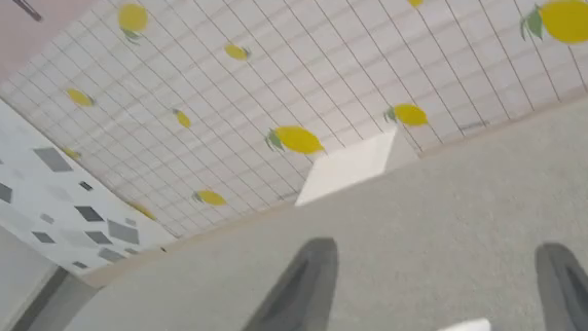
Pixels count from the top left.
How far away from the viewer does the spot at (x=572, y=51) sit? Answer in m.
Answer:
Approx. 0.780 meters.
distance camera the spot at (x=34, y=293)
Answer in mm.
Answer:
Approx. 2183 millimeters.
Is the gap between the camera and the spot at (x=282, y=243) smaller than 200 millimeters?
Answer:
No.
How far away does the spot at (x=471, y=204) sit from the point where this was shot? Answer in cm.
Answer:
Approx. 32.9 centimeters.
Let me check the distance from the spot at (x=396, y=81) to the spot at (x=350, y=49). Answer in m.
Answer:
Approx. 0.102 meters.
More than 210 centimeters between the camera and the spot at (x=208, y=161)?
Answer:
No.
